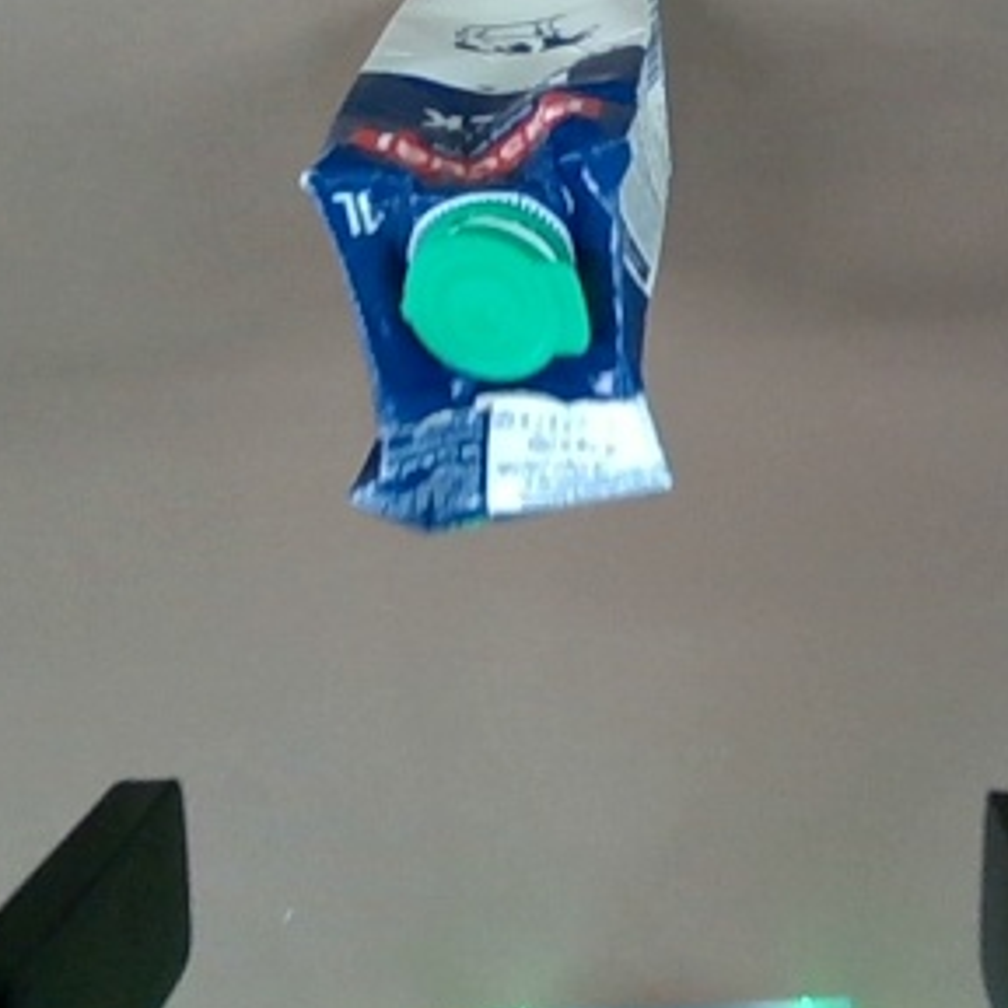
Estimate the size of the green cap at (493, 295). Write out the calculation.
Real size ≈ 3.4 cm
Endpoints: (493, 194), (493, 379)
Size in pixels = 379 - 194 = 185 px
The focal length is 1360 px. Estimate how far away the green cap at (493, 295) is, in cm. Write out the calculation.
Depth = focal length × real size / size in pixels = 1360 × 3.4 / 185 = 25.0 cm
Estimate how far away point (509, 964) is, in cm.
59.4
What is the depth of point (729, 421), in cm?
48.1
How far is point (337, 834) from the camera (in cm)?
55.9
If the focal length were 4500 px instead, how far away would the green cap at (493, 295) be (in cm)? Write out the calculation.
Depth = focal length × real size / size in pixels = 4500 × 3.4 / 185 = 82.7 cm
